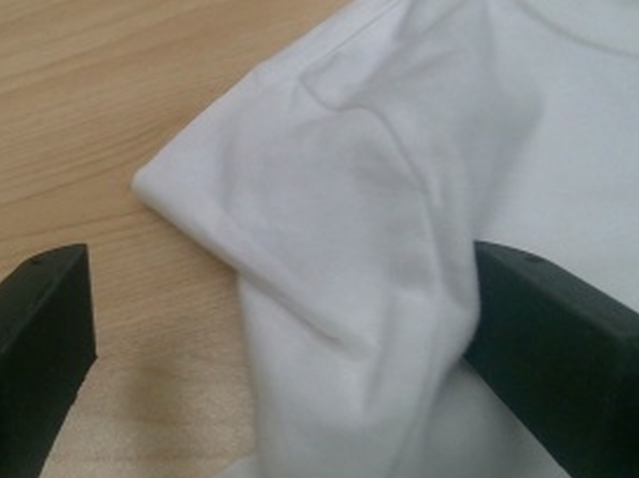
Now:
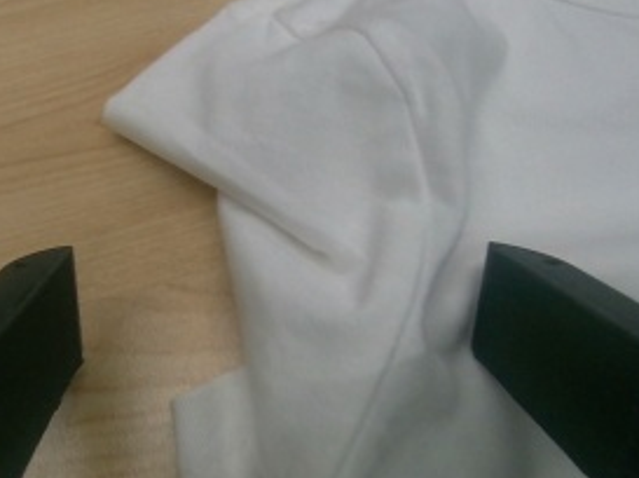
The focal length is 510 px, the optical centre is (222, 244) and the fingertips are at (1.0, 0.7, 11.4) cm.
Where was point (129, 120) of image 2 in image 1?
[155, 195]
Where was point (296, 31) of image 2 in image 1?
[320, 98]
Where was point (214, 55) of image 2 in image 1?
[239, 124]
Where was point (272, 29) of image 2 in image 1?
[297, 94]
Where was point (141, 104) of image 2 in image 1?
[166, 178]
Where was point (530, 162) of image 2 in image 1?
[559, 237]
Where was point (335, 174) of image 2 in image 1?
[349, 262]
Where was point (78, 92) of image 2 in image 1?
[114, 156]
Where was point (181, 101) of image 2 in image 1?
[204, 177]
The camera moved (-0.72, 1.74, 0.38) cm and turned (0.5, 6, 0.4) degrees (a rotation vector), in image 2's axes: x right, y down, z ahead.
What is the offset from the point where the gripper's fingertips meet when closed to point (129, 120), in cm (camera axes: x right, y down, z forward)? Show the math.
Match in image 1: (155, 195)
Lens distortion: small
Without the rotation = (155, 195) rotated by (-0.5, -6, -0.4) degrees = (99, 199)
Parallax in y = 199 - 120 = 79 px
Pixels from centre = 199 - 244 = -45 px
Depth = (focal length · move down - pixels from centre · move ahead) / parallax = (510 · 1.74 - (-45) · 0.38) / 79 = (887.4 - (-17.1)) / 79 = 904.5 / 79 = 11.4 cm
Right of the camera = (x - centre x) · depth / focal length = (129 - 222) · 11.4 / 510 = -2.1 cm
Down from the camera = (y - centre y) · depth / focal length = (120 - 244) · 11.4 / 510 = -2.8 cm
Offset = (right, down, depth) - fingertips = (-2.1, -2.8, 11.4) - (1.0, 0.7, 11.4) = (-3.1, -3.5, 0.0) cm
Is that point where the fingertips would close? no
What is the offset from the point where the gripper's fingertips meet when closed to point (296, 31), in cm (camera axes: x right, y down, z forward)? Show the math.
Match in image 1: (320, 98)
Lens distortion: small
Without the rotation = (320, 98) rotated by (-0.5, -6, -0.4) degrees = (264, 104)
Parallax in y = 104 - 31 = 73 px
Pixels from centre = 104 - 244 = -140 px
Depth = (focal length · move down - pixels from centre · move ahead) / parallax = (510 · 1.74 - (-140) · 0.38) / 73 = (887.4 - (-53.2)) / 73 = 940.6 / 73 = 12.9 cm
Right of the camera = (x - centre x) · depth / focal length = (296 - 222) · 12.9 / 510 = 1.9 cm
Down from the camera = (y - centre y) · depth / focal length = (31 - 244) · 12.9 / 510 = -5.4 cm
Offset = (right, down, depth) - fingertips = (1.9, -5.4, 12.9) - (1.0, 0.7, 11.4) = (0.9, -6.1, 1.5) cm
Is that point where the fingertips would close? no
